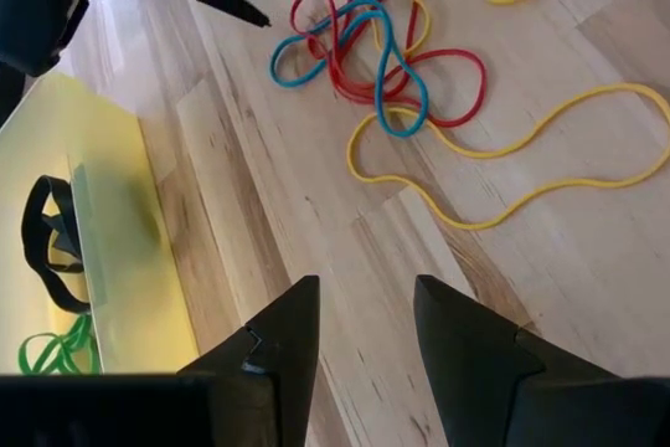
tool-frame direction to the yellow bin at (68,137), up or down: up
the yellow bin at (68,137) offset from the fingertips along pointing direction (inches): 6
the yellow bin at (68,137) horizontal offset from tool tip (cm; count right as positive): -18
